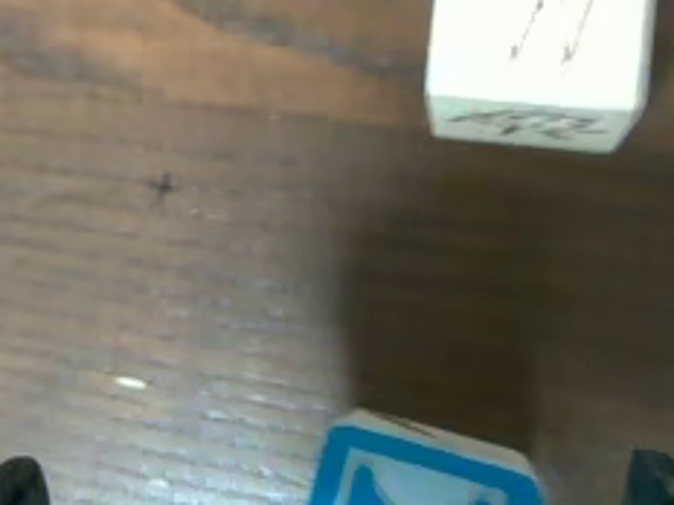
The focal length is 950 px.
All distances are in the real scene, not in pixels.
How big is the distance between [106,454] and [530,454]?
7.2cm

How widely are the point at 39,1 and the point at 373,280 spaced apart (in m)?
0.084

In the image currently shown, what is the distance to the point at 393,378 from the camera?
16.1 cm

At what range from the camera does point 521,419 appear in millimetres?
157

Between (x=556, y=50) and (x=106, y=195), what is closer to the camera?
(x=556, y=50)

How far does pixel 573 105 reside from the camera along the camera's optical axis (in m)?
0.134

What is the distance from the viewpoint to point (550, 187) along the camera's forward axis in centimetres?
16.1

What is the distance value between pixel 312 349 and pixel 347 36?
0.056 meters

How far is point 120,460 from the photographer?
0.543 ft

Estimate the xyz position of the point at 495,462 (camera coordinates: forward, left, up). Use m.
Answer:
(0.129, -0.021, -0.028)

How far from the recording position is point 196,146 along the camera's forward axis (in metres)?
0.170

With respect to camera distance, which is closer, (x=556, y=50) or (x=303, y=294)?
(x=556, y=50)

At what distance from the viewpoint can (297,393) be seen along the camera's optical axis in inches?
6.40

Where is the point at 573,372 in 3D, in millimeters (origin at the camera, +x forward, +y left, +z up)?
(157, -39, -20)

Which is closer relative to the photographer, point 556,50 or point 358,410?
point 556,50

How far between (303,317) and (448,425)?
3.0 cm

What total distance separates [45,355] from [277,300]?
0.143ft

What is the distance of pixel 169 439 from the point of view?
165mm

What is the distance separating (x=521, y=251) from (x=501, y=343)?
0.016m

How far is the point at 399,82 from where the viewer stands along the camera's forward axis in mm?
166

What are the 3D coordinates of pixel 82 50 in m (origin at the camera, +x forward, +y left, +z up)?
(0.175, 0.048, 0.038)
